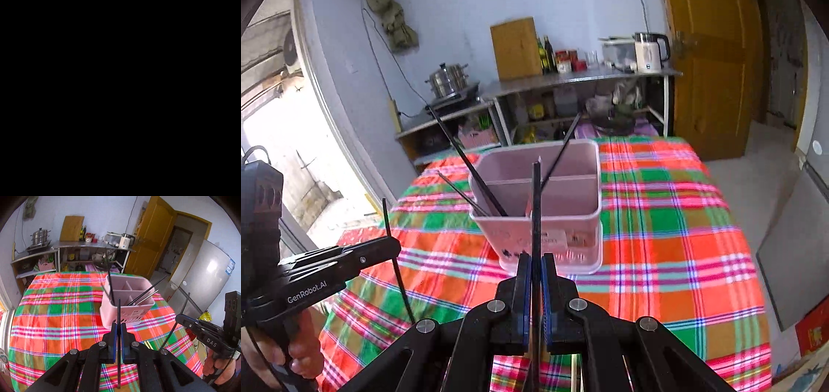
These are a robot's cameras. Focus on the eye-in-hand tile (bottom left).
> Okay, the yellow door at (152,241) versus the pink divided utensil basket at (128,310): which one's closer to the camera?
the pink divided utensil basket
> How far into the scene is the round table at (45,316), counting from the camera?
0.239 metres
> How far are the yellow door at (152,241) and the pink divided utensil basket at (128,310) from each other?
1.699 metres
